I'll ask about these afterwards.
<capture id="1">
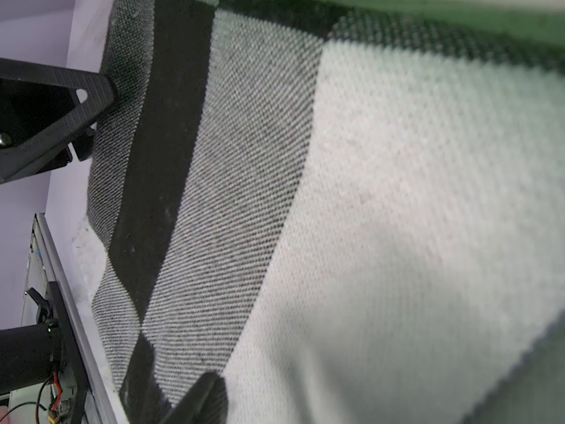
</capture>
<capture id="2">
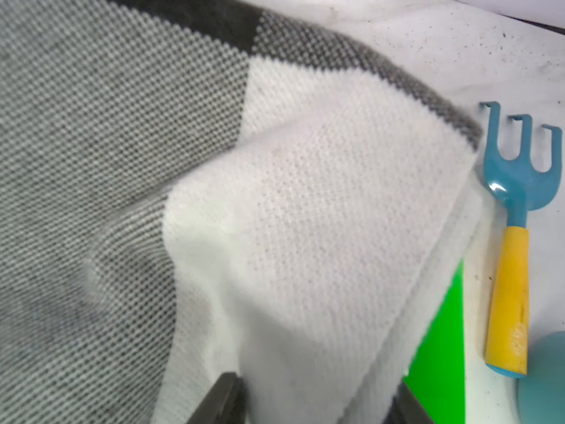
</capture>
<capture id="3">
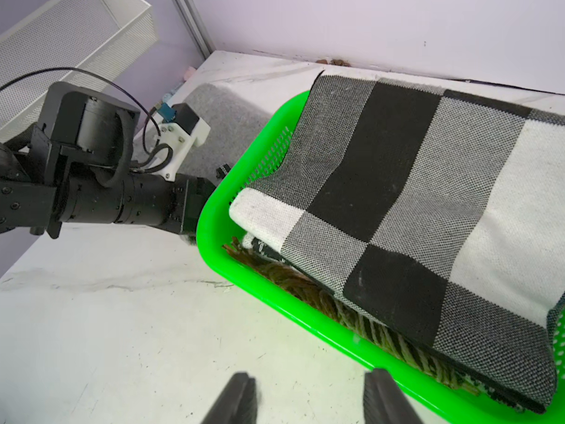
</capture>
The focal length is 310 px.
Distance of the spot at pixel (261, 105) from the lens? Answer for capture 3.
Depth: 0.604 m.

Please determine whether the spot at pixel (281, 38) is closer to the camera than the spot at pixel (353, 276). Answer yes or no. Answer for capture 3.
no

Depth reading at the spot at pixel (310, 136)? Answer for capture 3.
About 0.385 m from the camera.

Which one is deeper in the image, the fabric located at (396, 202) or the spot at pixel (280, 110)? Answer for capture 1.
The spot at pixel (280, 110) is the farther one.

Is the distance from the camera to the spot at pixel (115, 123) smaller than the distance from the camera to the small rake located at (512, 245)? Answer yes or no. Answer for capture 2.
yes

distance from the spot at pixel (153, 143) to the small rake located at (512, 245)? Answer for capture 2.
Approximately 0.257 m.

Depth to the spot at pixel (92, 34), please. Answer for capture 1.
The camera is 0.419 m from the spot at pixel (92, 34).

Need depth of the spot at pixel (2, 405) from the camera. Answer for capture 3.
Roughly 0.432 m.

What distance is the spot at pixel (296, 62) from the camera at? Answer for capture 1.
The camera is 0.100 m from the spot at pixel (296, 62).

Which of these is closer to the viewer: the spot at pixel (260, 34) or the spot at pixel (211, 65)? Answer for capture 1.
I'd say the spot at pixel (260, 34).

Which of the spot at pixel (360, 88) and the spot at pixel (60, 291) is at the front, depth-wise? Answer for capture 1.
Going with the spot at pixel (360, 88).

